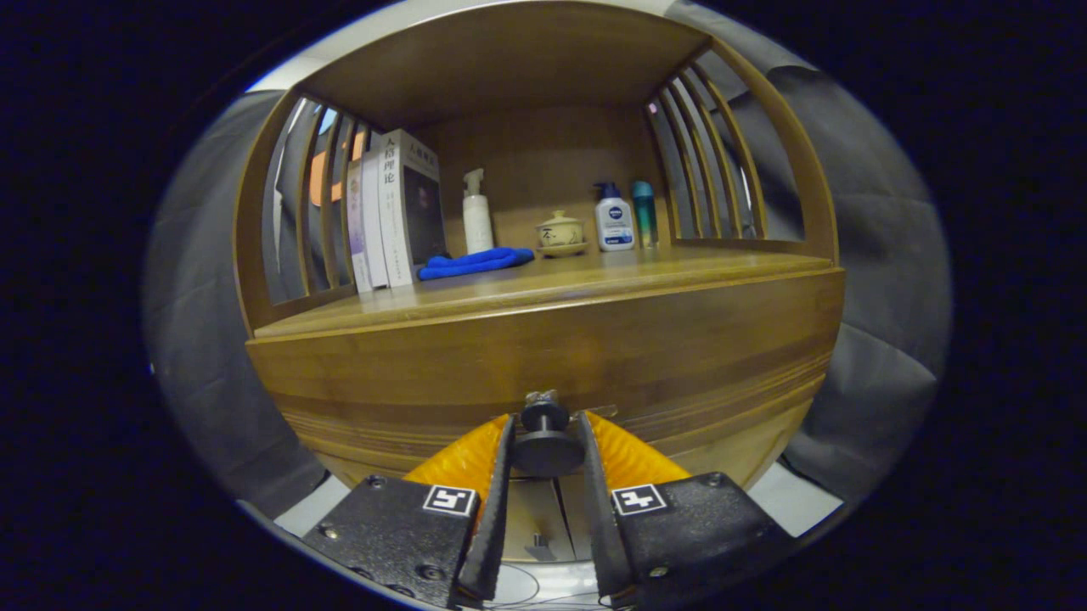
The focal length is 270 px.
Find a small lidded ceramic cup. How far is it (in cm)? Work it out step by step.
Pixel: (560, 232)
Endpoints: (537, 235), (583, 233)
Size in pixels = √((583 - 537)² + (235 - 233)²) = 46 px
Physical size ≈ 7.0 cm
Distance = focal length × physical size / size in pixels = 270 × 7.0 / 46 = 41.1 cm
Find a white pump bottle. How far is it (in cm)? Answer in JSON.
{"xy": [476, 212], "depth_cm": 40.7}
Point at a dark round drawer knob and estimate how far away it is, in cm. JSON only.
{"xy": [546, 441], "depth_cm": 10.5}
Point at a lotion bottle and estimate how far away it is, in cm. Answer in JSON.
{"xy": [614, 218], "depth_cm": 41.9}
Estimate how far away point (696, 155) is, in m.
0.298
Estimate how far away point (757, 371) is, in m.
0.139
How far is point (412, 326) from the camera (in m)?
0.126
